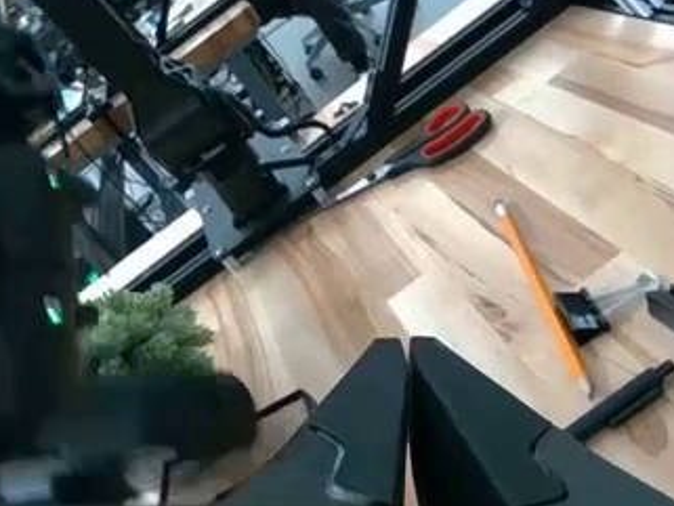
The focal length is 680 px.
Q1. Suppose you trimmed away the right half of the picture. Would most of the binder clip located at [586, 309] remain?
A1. No

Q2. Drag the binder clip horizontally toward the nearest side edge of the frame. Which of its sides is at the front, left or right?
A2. Right

